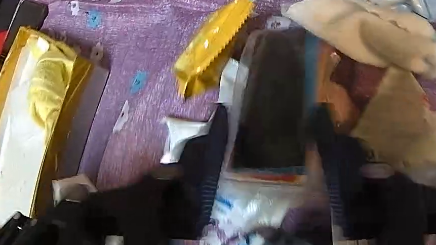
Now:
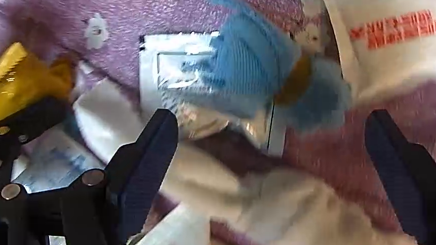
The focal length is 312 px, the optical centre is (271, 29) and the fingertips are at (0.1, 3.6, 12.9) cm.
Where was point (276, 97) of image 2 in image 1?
out of view
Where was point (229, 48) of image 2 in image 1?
out of view
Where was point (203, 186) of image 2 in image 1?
[415, 34]
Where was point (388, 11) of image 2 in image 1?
out of view
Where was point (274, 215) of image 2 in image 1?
out of view
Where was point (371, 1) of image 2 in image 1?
out of view
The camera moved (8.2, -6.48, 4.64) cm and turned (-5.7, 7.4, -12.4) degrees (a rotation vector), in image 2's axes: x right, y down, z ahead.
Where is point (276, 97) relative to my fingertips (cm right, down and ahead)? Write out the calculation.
Same point in image 1: out of view, so can't triangulate
Estimated depth ≈ 13.7 cm
Right of the camera = (x - centre x) × depth / focal length = (276 - 271) × 13.7 / 312 = 0.2 cm
Down from the camera = (y - centre y) × depth / focal length = (97 - 29) × 13.7 / 312 = 3.0 cm
From the fingertips = (right, down, depth) - fingertips = (0.2, 3.0, 13.7) - (0.1, 3.6, 12.9) = (0.1, -0.6, 0.8) cm
If I closed now, would that point be between the fingertips? maybe
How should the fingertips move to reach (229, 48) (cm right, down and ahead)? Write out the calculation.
Same point in image 1: out of view, so can't triangulate
Estimated depth ≈ 13.9 cm
Right of the camera = (x - centre x) × depth / focal length = (229 - 271) × 13.9 / 312 = -1.9 cm
Down from the camera = (y - centre y) × depth / focal length = (48 - 29) × 13.9 / 312 = 0.8 cm
From the fingertips = (right, down, depth) - fingertips = (-1.9, 0.8, 13.9) - (0.1, 3.6, 12.9) = (-2.0, -2.8, 1.0) cm
If I closed now, would that point be between the fingertips? no
